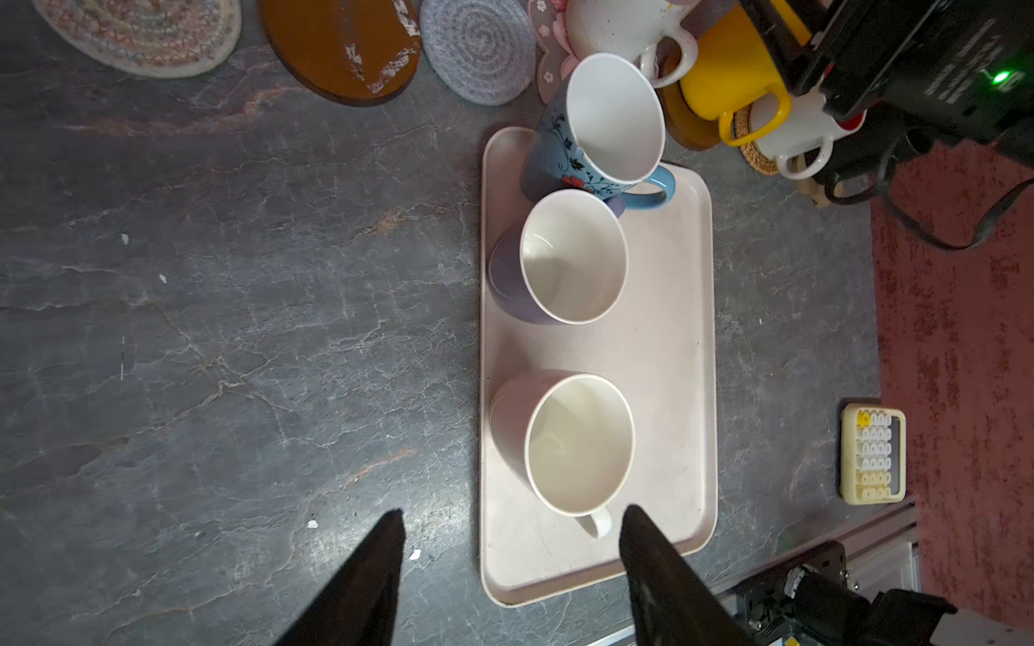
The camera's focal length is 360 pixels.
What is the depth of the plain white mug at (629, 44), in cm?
31.7
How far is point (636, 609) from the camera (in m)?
0.083
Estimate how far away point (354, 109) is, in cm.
28.0
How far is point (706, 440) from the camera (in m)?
0.405
